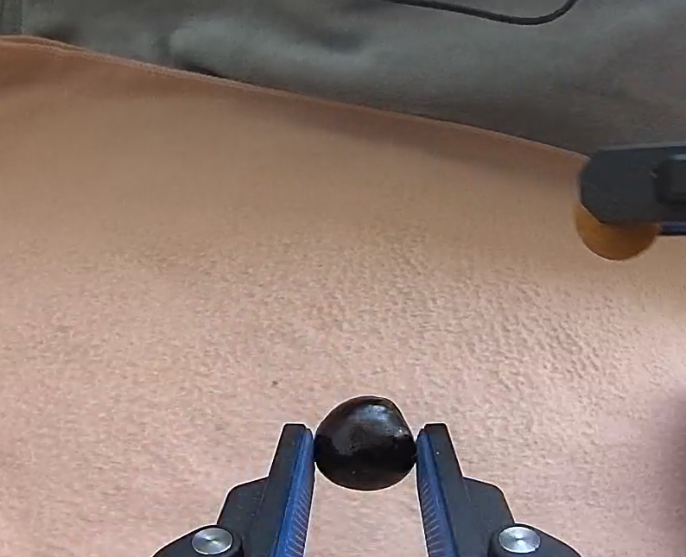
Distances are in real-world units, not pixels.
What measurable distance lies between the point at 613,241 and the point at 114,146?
23.1 centimetres

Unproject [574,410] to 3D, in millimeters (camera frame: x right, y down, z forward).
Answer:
(96, 54, 200)

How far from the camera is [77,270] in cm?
19.2

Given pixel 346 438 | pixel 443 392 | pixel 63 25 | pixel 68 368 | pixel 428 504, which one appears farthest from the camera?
pixel 63 25

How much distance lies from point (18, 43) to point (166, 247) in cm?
16.3

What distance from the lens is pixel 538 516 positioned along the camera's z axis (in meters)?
0.162

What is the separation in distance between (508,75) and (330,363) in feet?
0.644

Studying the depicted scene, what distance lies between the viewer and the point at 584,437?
0.190 meters

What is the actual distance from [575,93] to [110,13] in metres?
0.283

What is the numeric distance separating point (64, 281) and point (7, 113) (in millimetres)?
134

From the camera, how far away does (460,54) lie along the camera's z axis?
10.77 inches

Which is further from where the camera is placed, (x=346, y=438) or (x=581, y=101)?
(x=581, y=101)

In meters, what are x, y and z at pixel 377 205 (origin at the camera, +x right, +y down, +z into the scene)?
(0.017, -0.036, 0.260)

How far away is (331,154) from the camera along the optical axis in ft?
0.921

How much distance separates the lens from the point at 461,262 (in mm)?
246

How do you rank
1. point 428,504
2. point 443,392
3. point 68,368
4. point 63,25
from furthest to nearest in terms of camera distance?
point 63,25, point 443,392, point 68,368, point 428,504

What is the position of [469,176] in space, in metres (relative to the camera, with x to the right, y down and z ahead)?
(0.073, -0.059, 0.297)

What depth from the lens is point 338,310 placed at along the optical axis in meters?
0.210

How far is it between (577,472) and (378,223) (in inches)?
5.65

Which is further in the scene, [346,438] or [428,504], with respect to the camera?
[346,438]

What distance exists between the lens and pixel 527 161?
0.319 metres

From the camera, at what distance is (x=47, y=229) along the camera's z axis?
0.664 feet

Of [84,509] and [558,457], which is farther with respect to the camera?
[558,457]
